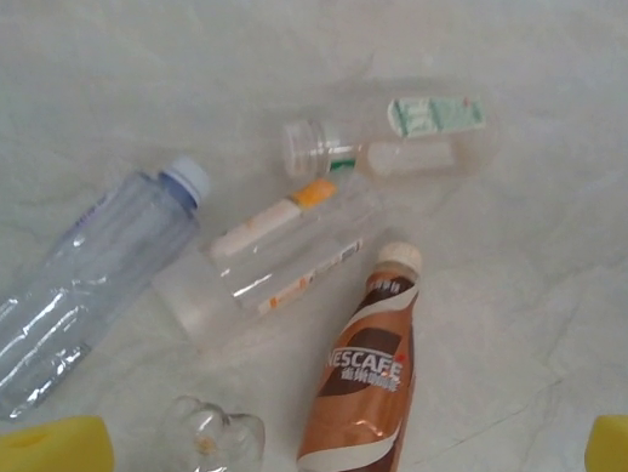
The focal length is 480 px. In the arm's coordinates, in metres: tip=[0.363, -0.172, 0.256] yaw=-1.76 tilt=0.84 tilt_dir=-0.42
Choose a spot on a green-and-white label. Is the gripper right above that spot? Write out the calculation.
Green-and-white label: at (415, 117)
Spot straight below the gripper: (261, 441)
Gap right in the picture ≈ 0.094 m
Gap up in the picture ≈ 0.216 m
Picture right, in the arm's axes = (cos(yaw), sin(yaw)) = (cos(-1.76), sin(-1.76)) = (-0.188, -0.982)
Picture up, in the arm's axes = (-sin(yaw), cos(yaw)) = (0.982, -0.188)
Move = gap right × picture right + gap up × picture up = 0.094 × (-0.188, -0.982) + 0.216 × (0.982, -0.188) = (0.194, -0.133) m
Target = tip + move = (0.363, -0.172) + (0.194, -0.133) = (0.557, -0.305) m
Length of the move = √(0.194² + (-0.133)²) = 0.235 m
Lined up (within 0.02 m)? 0.235 ≥ 0.02, so no
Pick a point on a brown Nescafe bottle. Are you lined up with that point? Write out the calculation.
Brown Nescafe bottle: at (355, 430)
Spot straight below the gripper: (261, 441)
Gap right in the picture ≈ 0.049 m
Gap up in the picture ≈ 0.005 m
Picture right, in the arm's axes = (cos(yaw), sin(yaw)) = (cos(-1.76), sin(-1.76)) = (-0.188, -0.982)
Picture up, in the arm's axes = (-sin(yaw), cos(yaw)) = (0.982, -0.188)
Move = gap right × picture right + gap up × picture up = 0.049 × (-0.188, -0.982) + 0.005 × (0.982, -0.188) = (-0.004, -0.049) m
Target = tip + move = (0.363, -0.172) + (-0.004, -0.049) = (0.359, -0.221) m
Length of the move = √((-0.004)² + (-0.049)²) = 0.049 m
Lined up (within 0.02 m)? 0.049 ≥ 0.02, so no
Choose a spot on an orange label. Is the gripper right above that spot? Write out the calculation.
Orange label: at (320, 189)
Spot straight below the gripper: (261, 441)
Gap right in the picture ≈ 0.027 m
Gap up in the picture ≈ 0.153 m
Picture right, in the arm's axes = (cos(yaw), sin(yaw)) = (cos(-1.76), sin(-1.76)) = (-0.188, -0.982)
Picture up, in the arm's axes = (-sin(yaw), cos(yaw)) = (0.982, -0.188)
Move = gap right × picture right + gap up × picture up = 0.027 × (-0.188, -0.982) + 0.153 × (0.982, -0.188) = (0.145, -0.055) m
Target = tip + move = (0.363, -0.172) + (0.145, -0.055) = (0.508, -0.227) m
Length of the move = √(0.145² + (-0.055)²) = 0.155 m
Lined up (within 0.02 m)? 0.155 ≥ 0.02, so no
